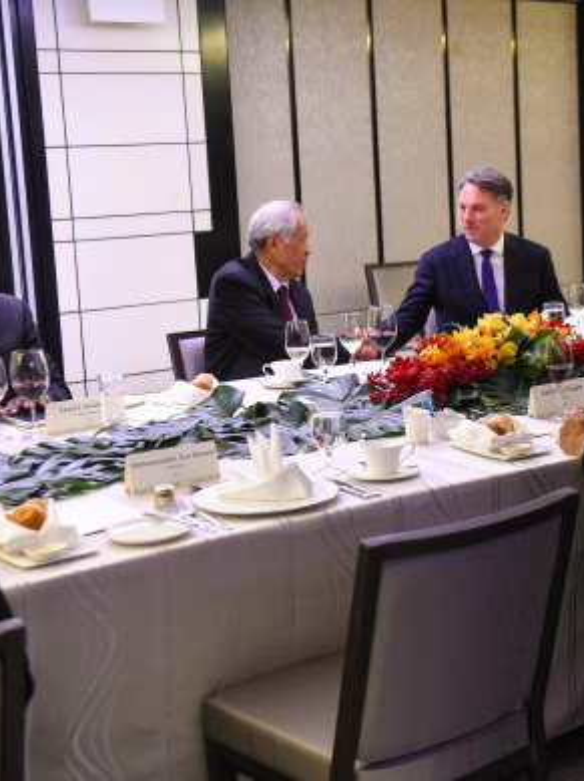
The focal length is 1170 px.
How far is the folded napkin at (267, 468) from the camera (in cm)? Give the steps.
Edge pixels: (222, 489), (312, 488)
Physical size ≈ 18.1 cm
Size in the image = √((312 - 222)² + (489 - 488)²) = 90 px
Distance = focal length · physical size / size in the image = 1170 · 18.1 / 90 = 235.3 cm
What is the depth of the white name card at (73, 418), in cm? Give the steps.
Edge pixels: (43, 420), (102, 411)
Physical size ≈ 16.0 cm
Size in the image = √((102 - 43)² + (420 - 411)²) = 60 px
Distance = focal length · physical size / size in the image = 1170 · 16.0 / 60 = 312.0 cm
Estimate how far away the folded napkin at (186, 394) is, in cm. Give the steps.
Edge pixels: (152, 399), (212, 391)
Physical size ≈ 18.1 cm
Size in the image = √((212 - 152)² + (399 - 391)²) = 61 px
Distance = focal length · physical size / size in the image = 1170 · 18.1 / 61 = 347.2 cm
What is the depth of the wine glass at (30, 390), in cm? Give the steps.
Edge pixels: (26, 349), (36, 433)
Physical size ≈ 21.4 cm
Size in the image = √((36 - 26)² + (433 - 349)²) = 85 px
Distance = focal length · physical size / size in the image = 1170 · 21.4 / 85 = 294.6 cm
